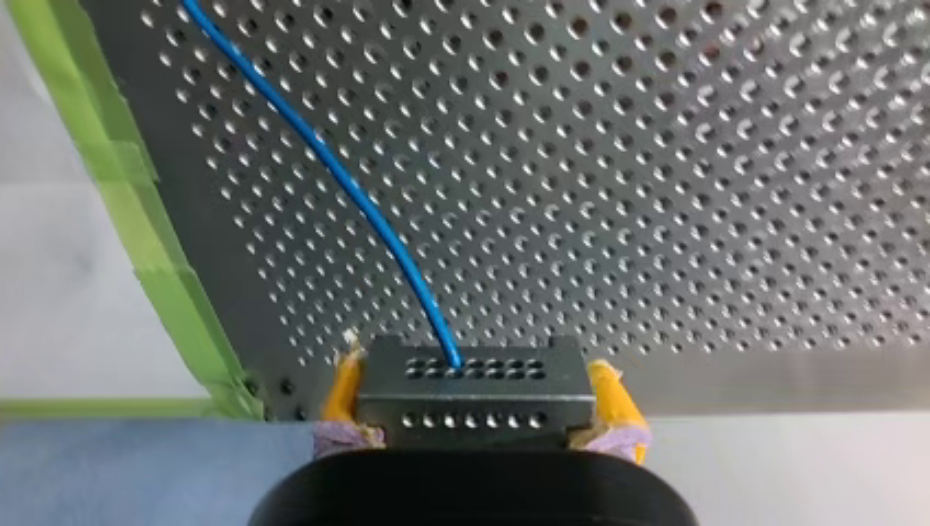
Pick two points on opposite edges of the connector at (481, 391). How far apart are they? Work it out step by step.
True size ≈ 4.2 cm
Endpoints: (358, 390), (591, 393)
Size in the image = √((591 − 358)² + (393 − 390)²) = 233 px
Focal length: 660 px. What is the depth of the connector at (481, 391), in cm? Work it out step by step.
Distance from the camera = focal length × true size ÷ size in the image = 660 × 4.2 ÷ 233 = 11.9 cm
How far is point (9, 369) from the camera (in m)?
0.532
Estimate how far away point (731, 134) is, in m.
0.337
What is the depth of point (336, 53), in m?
0.335
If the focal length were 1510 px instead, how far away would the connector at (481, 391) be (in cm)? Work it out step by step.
Distance from the camera = focal length × true size ÷ size in the image = 1510 × 4.2 ÷ 233 = 27.2 cm
